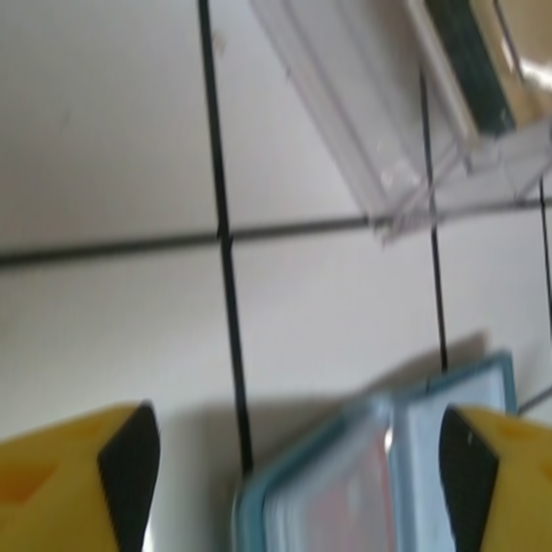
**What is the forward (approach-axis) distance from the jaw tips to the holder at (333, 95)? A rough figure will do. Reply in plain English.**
In the gripper's forward direction, the gap from the tips to the holder at (333, 95) measures 11 cm.

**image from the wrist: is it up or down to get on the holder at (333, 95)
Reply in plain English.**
Judging by the wrist camera, the tool tip reaches alignment with the holder at (333, 95) by moving up.

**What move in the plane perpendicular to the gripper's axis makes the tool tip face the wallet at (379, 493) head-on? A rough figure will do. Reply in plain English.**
In the plane perpendicular to the gripper's axis, the tool must move to align with the wallet at (379, 493) by 3 cm to the right and 9 cm down.

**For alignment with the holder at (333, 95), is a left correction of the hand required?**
Nope.

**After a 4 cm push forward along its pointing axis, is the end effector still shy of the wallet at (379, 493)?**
Yep.

